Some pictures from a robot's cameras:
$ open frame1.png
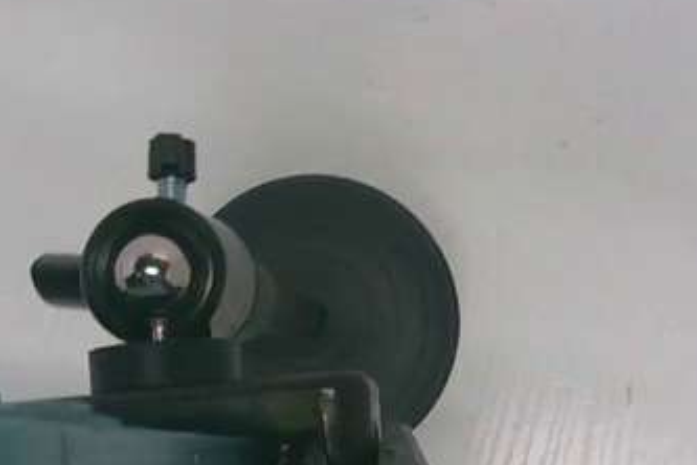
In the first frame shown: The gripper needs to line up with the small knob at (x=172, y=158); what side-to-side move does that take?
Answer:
3.8 centimetres left
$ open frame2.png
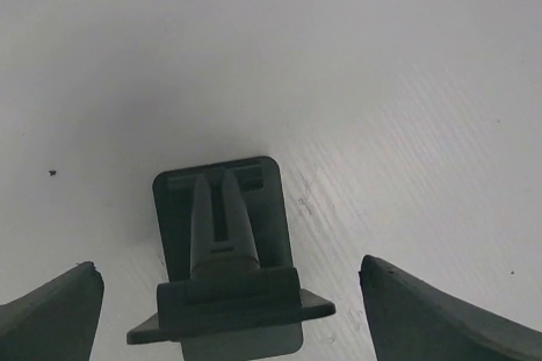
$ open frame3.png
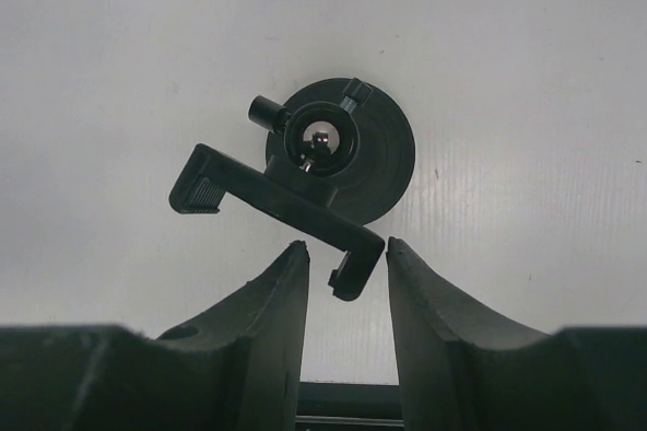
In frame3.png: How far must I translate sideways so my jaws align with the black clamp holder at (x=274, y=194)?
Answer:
2.4 centimetres left
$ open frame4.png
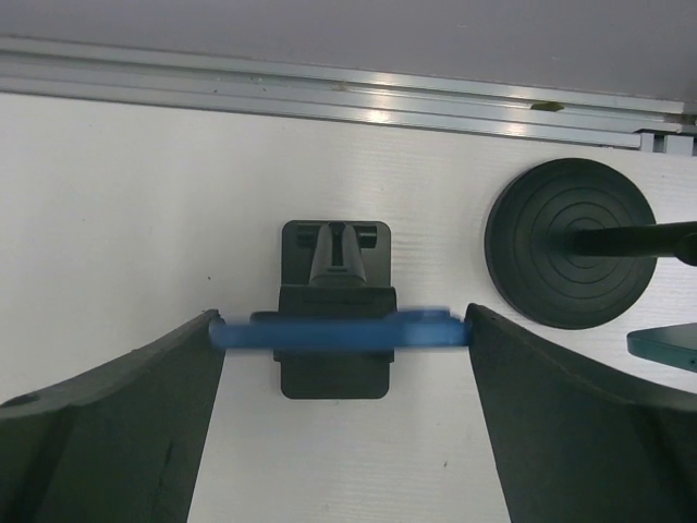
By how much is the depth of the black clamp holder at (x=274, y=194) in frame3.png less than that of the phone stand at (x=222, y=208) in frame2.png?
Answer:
6.2 centimetres
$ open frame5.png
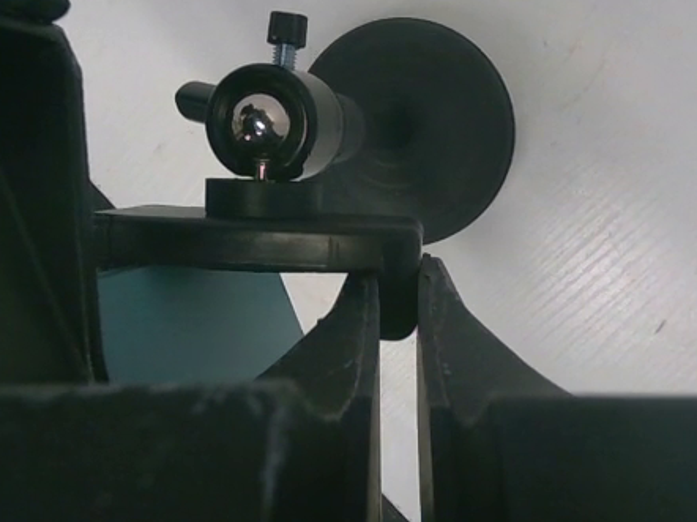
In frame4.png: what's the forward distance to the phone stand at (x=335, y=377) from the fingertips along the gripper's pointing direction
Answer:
3.8 centimetres
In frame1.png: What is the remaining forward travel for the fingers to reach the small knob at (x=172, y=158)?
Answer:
5.4 centimetres
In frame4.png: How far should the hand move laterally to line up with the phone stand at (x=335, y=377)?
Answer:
0.8 centimetres left
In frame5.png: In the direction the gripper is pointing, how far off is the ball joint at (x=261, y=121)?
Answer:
2.4 centimetres
